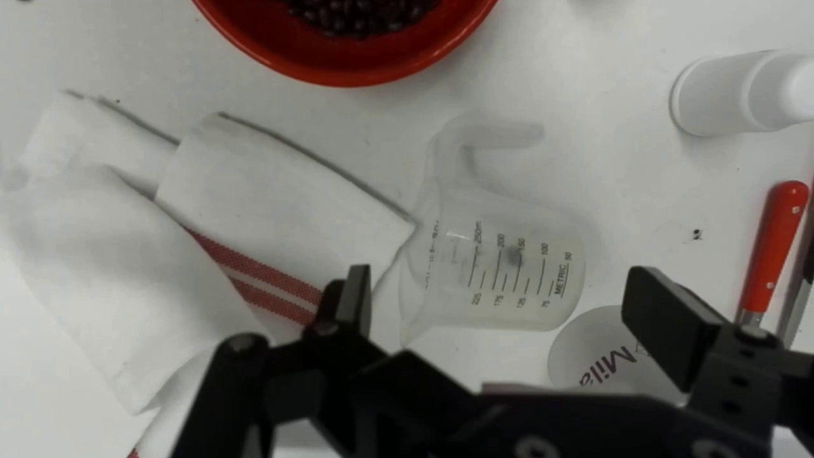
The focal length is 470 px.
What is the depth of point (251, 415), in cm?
8.7
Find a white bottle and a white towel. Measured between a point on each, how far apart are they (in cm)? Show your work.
White bottle: pixel (745, 93), depth ≈ 22.7 cm
White towel: pixel (134, 291), depth ≈ 21.9 cm
Difference in the image plane ≈ 30.7 cm
Depth difference = 22.7 − 21.9 = 0.8 cm
Straight-line distance = √(difference in the image plane² + depth difference²) = √(30.7² + 0.8²) = 30.7 cm
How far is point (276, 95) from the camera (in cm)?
26.9
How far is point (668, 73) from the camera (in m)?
0.274
